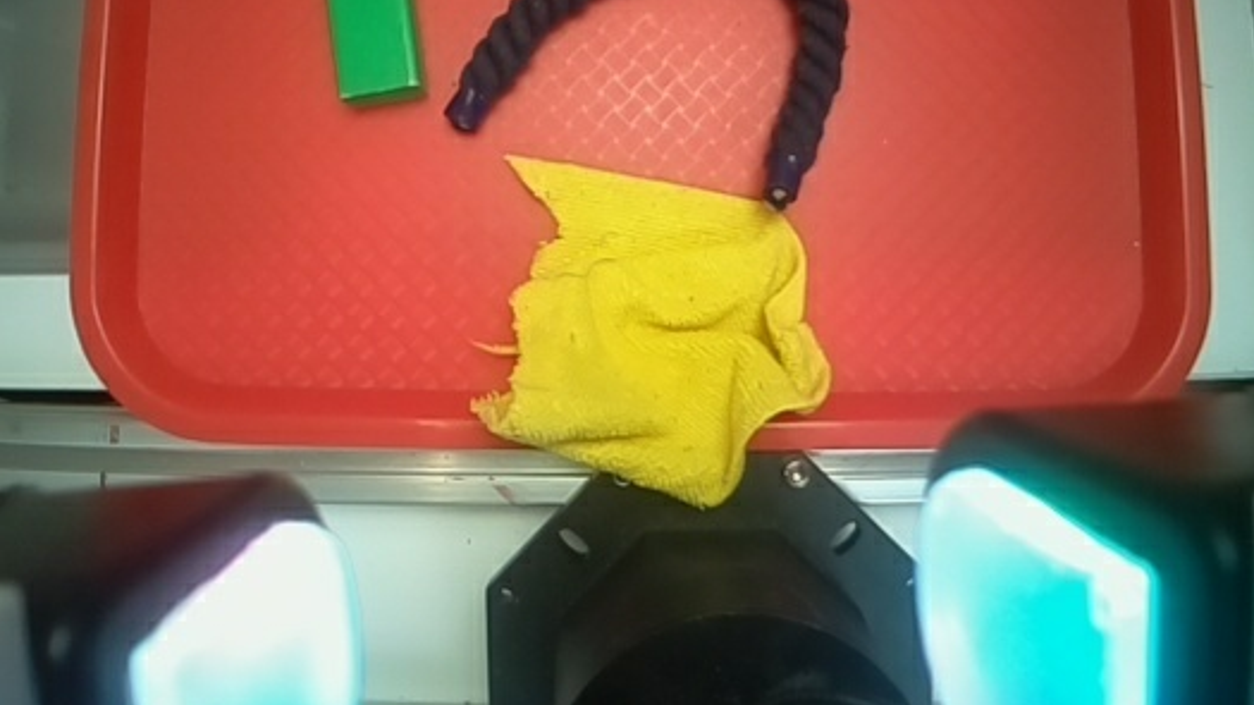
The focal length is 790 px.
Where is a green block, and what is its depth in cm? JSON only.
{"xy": [373, 13], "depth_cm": 27.1}
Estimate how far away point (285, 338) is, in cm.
27.6
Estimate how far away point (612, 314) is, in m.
0.263
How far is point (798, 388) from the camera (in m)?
0.265
